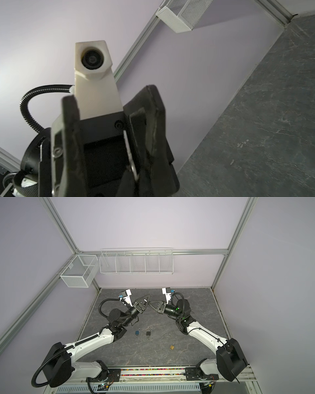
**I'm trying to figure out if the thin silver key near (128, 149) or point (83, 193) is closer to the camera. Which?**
point (83, 193)

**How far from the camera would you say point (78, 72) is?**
16 centimeters

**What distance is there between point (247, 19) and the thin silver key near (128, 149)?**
73 centimeters

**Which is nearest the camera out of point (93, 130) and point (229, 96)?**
point (93, 130)

